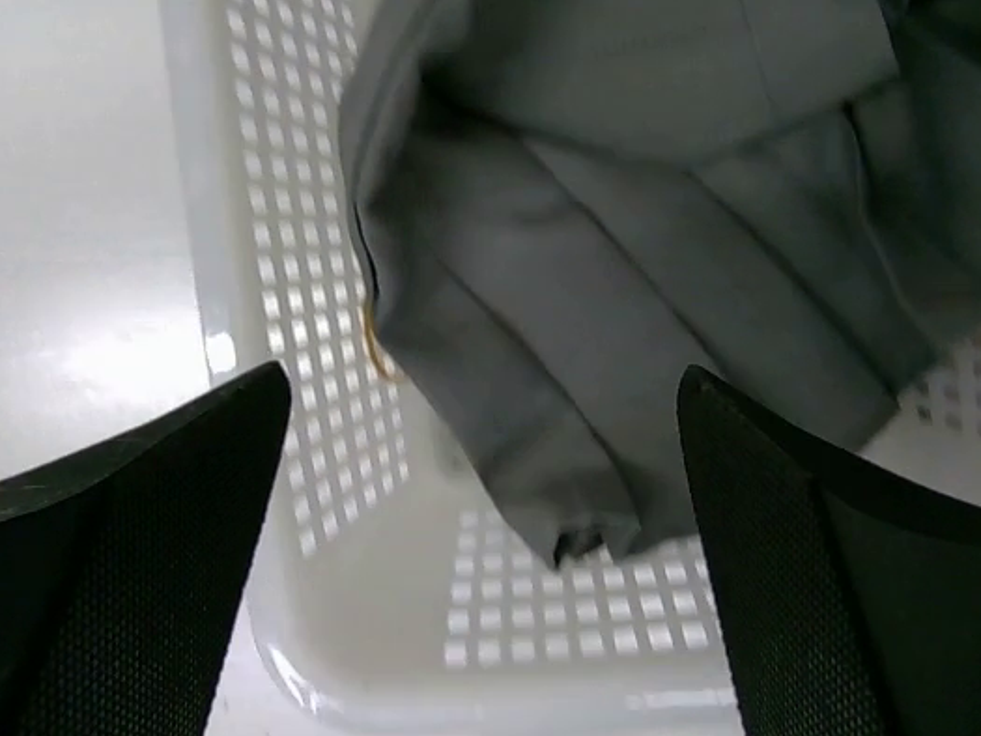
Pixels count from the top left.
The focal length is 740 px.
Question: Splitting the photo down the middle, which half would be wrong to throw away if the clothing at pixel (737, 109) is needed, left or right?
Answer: right

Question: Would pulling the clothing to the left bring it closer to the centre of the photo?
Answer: yes

